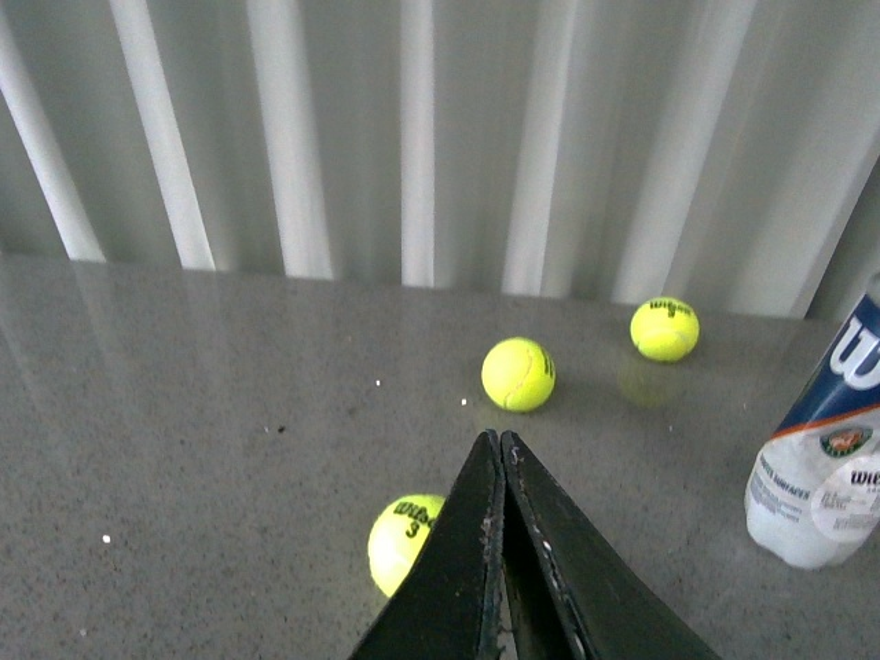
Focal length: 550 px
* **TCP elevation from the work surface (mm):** 267
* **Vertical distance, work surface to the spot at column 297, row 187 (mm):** 122
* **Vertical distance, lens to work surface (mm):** 340
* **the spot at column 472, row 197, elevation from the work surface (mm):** 121
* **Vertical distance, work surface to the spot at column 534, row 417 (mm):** 0
